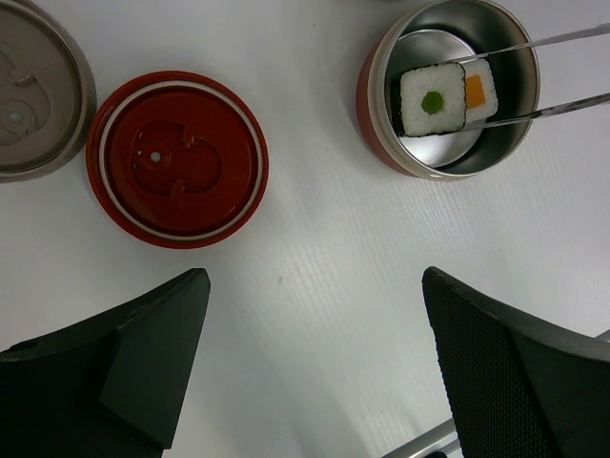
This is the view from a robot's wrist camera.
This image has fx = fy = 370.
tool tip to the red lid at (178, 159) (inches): 6.3
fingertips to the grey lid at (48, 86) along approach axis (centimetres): 13.8
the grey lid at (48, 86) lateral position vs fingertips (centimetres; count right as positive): -17.0
